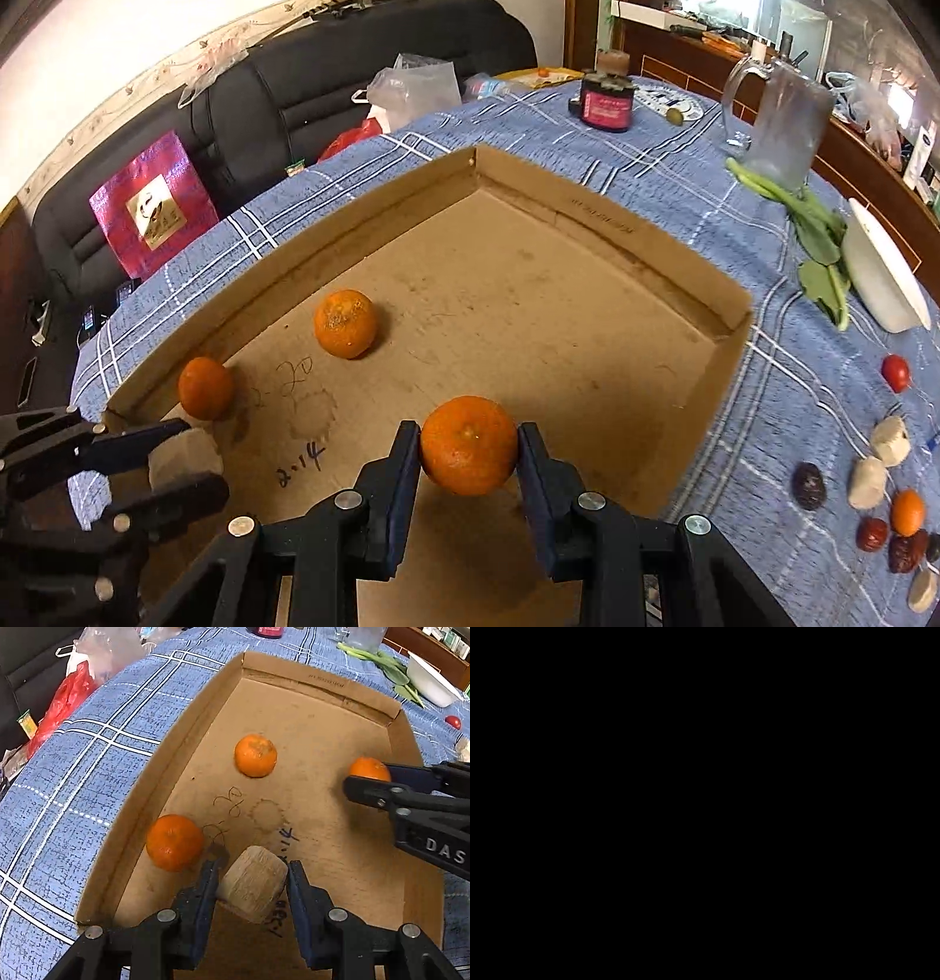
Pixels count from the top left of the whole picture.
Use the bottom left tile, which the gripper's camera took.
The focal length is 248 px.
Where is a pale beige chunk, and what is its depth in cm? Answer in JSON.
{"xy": [254, 884], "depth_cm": 10.6}
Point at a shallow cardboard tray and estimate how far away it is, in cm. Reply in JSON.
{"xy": [193, 725], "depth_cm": 18.9}
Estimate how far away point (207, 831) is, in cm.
16.1
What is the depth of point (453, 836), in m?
0.073
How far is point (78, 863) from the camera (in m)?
0.127
